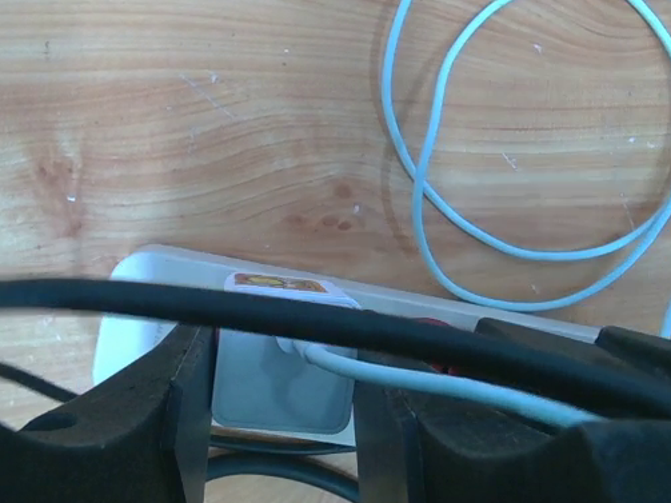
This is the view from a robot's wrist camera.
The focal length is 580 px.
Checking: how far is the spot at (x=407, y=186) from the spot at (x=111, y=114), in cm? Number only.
10
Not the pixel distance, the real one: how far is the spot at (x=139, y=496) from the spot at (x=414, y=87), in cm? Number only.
16
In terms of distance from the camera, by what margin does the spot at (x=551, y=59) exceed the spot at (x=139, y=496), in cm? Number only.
14
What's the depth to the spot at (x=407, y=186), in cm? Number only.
20
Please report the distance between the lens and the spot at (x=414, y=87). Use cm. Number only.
20
